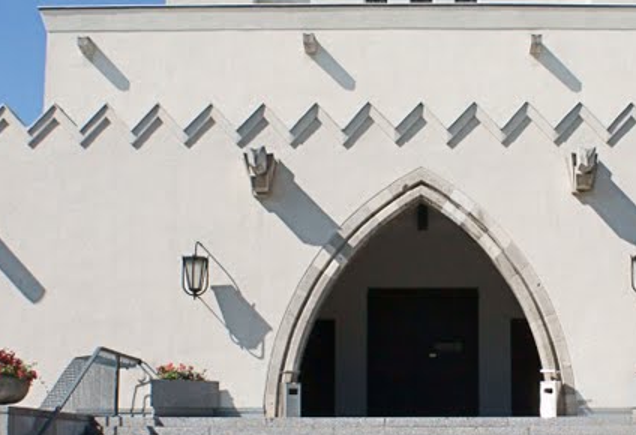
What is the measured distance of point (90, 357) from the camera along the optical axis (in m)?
16.3

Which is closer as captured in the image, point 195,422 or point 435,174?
point 195,422

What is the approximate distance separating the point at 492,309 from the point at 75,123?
7632 mm

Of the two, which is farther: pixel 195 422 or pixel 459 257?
pixel 459 257

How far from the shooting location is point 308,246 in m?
18.6

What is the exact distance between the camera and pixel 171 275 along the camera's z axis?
1861cm

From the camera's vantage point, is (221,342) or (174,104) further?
(174,104)

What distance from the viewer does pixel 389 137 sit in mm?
18972

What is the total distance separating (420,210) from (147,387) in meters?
6.11

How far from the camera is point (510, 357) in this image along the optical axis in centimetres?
2172

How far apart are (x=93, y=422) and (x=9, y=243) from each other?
4.51 metres

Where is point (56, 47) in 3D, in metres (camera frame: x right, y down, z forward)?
(-4.74, -3.09, 24.07)

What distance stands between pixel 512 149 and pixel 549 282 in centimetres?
207

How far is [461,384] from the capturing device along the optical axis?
2183cm

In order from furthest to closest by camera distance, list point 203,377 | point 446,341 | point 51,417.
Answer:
1. point 446,341
2. point 203,377
3. point 51,417

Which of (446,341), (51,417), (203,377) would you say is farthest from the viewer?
(446,341)

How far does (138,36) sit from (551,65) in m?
7.53

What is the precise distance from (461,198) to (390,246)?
12.9ft

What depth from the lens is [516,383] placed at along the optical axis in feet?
71.3

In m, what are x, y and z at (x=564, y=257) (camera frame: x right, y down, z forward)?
(3.55, 0.57, 18.24)

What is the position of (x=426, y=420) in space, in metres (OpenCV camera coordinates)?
(1.30, 2.44, 15.27)

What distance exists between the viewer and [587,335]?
18.0 metres

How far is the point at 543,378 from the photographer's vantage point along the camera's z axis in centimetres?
1808
